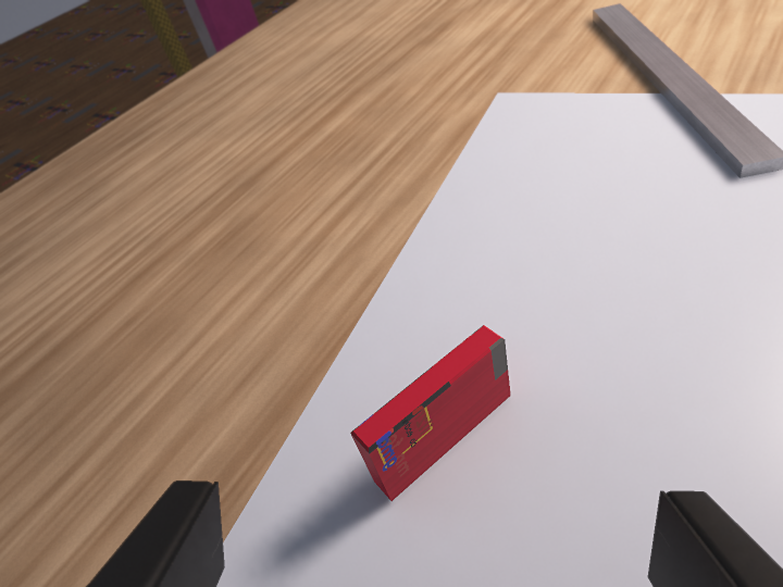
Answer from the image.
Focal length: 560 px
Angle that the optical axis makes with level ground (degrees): 43
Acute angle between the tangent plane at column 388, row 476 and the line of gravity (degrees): 0
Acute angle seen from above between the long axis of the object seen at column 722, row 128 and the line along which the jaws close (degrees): 85
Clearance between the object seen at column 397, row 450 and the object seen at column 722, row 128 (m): 0.148
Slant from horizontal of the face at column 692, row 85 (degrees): 0
